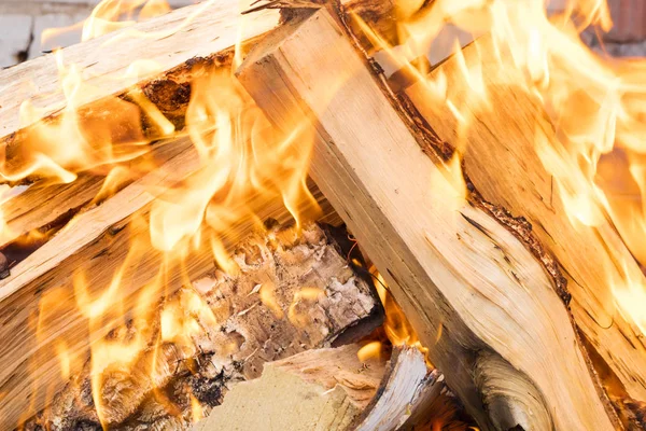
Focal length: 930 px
The wooden plank @ (427, 237) is how far from the point at (426, 225)?
0.8 centimetres
Which object has the greater depth, the wooden plank @ (427, 237) or the point at (251, 316)?
The point at (251, 316)
Estimate how far from the lens the point at (587, 178) is.
72.9 centimetres
I'd like the distance from the camera to the point at (423, 242).
60.0 centimetres
So how far away from us is the point at (426, 225) in this picture?
60.2 centimetres
